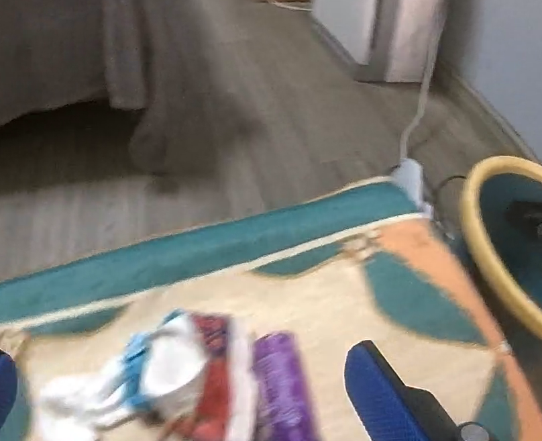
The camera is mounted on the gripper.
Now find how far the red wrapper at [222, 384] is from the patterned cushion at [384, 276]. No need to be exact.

The estimated distance from the red wrapper at [222, 384] to the patterned cushion at [384, 276] is 17 centimeters.

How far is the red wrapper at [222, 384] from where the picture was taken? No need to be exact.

The red wrapper at [222, 384] has a depth from the camera of 26 centimeters.

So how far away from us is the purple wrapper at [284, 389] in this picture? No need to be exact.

The distance between the camera and the purple wrapper at [284, 389] comes out to 27 centimeters.

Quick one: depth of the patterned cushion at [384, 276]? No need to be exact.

The patterned cushion at [384, 276] sits 36 centimeters from the camera.

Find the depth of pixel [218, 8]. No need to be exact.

The depth of pixel [218, 8] is 138 centimeters.

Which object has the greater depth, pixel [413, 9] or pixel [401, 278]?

Of pixel [413, 9] and pixel [401, 278], the one with the larger depth is pixel [413, 9].

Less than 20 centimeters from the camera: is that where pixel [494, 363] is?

no

